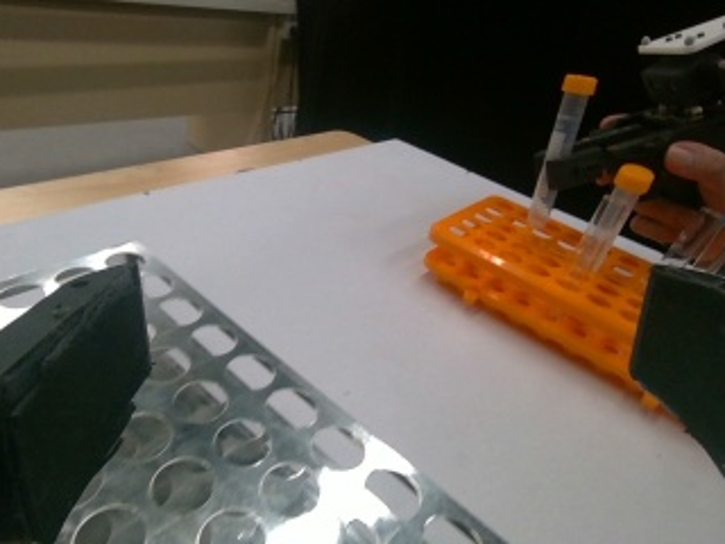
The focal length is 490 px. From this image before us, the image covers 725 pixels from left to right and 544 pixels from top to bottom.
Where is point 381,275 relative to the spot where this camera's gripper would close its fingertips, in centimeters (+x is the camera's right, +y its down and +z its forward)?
(1.1, 0.1, 29.9)

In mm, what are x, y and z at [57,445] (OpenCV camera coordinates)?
(-40, 23, 62)

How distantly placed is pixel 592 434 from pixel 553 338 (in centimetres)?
7.2

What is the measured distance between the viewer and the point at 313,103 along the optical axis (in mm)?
1539

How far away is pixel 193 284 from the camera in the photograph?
0.350m

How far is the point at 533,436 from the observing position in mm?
296

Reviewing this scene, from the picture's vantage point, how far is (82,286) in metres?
0.077

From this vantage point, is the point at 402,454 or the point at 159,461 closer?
the point at 159,461

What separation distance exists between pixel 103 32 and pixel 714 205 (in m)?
1.568

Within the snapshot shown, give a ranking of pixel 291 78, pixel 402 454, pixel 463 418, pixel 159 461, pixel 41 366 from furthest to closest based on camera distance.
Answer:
pixel 291 78, pixel 463 418, pixel 402 454, pixel 159 461, pixel 41 366

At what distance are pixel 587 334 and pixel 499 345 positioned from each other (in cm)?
6.1

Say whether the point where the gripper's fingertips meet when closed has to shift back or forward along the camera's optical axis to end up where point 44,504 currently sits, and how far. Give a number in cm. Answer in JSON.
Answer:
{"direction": "back", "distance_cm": 5.2}

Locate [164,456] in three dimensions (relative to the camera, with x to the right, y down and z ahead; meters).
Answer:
(-0.063, 0.059, 0.153)

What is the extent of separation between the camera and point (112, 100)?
1.502 meters

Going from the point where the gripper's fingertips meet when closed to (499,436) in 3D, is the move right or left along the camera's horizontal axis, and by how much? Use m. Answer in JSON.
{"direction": "right", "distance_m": 0.075}

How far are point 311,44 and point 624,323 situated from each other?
1.385m

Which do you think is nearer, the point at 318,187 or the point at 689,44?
the point at 689,44

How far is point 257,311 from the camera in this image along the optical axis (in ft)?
1.113

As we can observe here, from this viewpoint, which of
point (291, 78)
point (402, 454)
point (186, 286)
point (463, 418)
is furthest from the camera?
point (291, 78)

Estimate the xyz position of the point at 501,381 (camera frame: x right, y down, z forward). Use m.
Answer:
(0.092, 0.073, 0.330)

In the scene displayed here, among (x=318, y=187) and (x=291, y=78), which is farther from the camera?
(x=291, y=78)

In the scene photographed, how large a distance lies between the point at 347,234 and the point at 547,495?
0.271m

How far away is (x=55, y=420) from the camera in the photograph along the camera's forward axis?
62 mm

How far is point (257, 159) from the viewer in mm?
620

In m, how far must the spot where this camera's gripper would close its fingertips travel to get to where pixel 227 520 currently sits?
0.087

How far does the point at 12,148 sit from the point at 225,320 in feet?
7.422

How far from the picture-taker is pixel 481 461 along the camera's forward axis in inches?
10.73
